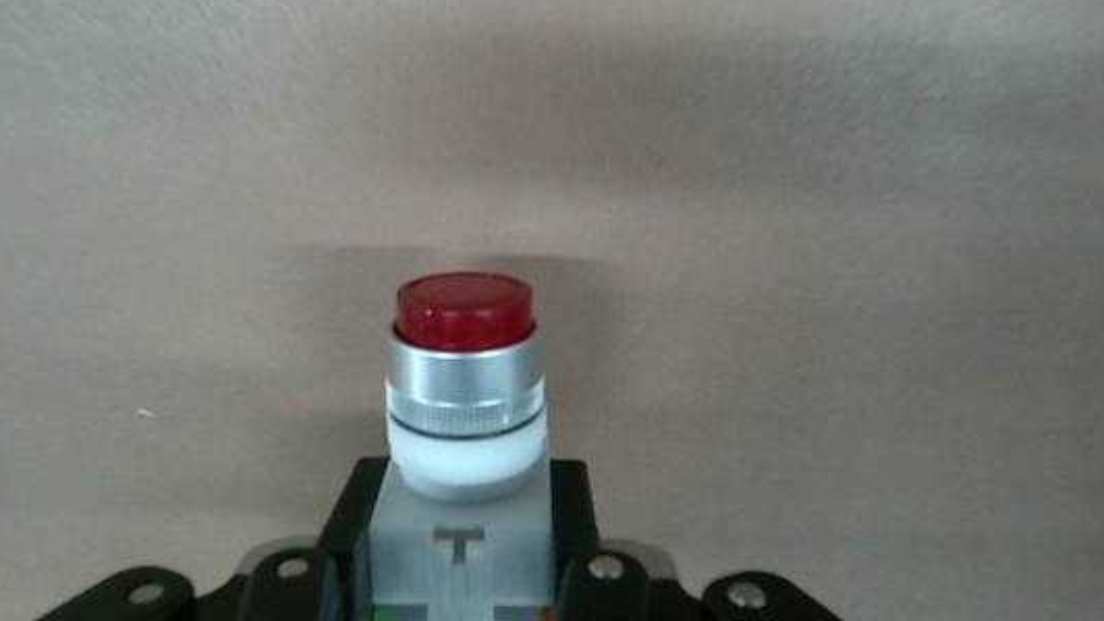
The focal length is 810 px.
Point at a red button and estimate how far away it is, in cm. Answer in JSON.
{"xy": [463, 310], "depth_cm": 13.2}
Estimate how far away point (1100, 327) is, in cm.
17.9
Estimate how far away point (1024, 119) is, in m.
0.167
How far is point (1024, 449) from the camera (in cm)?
18.6
